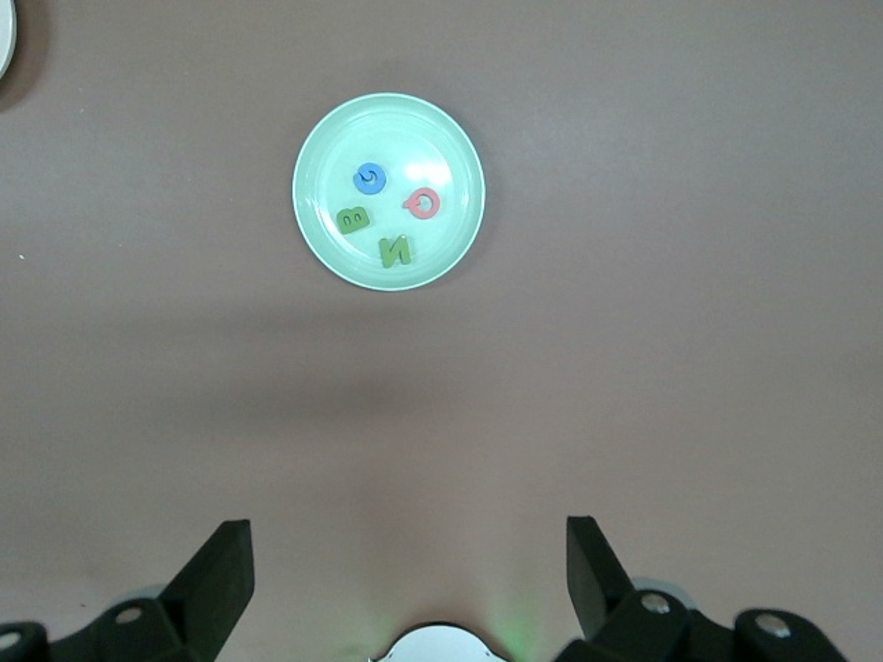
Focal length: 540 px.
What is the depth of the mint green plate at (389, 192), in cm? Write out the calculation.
Physical size ≈ 19.7 cm
Edge pixels: (389, 94), (389, 290)
Apparent size = 290 − 94 = 196 px
Depth = focal length × physical size / apparent size = 540 × 19.7 / 196 = 54.3 cm
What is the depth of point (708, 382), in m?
0.61
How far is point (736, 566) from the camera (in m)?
0.66
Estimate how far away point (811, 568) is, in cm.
66.2
